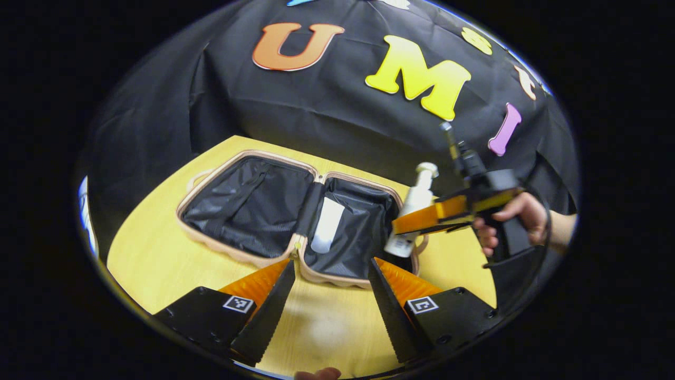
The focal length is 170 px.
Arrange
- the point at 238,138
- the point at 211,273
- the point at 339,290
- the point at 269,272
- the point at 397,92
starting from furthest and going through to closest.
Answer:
1. the point at 238,138
2. the point at 397,92
3. the point at 339,290
4. the point at 211,273
5. the point at 269,272

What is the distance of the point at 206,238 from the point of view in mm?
193

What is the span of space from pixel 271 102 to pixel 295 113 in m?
0.10

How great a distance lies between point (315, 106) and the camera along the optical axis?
489mm

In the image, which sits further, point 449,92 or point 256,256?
point 449,92

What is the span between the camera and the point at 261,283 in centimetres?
9.1

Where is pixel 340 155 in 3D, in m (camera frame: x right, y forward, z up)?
(0.015, 0.612, 0.153)

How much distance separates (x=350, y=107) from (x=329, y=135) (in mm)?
136

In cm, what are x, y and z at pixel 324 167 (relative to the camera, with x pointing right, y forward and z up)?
(-4.6, 58.3, 9.7)

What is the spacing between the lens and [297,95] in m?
0.46

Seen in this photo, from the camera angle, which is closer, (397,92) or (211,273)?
(211,273)

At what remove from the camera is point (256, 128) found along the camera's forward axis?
1.798ft

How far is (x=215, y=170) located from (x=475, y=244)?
3.069ft

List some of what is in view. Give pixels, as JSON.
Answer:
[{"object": "black cloth wall", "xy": [158, 116]}, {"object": "table", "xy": [158, 253]}]

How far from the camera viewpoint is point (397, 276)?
0.10m

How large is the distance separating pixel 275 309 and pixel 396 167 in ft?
2.11

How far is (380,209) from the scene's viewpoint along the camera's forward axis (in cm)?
46.8

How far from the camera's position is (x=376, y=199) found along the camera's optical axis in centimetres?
48.0
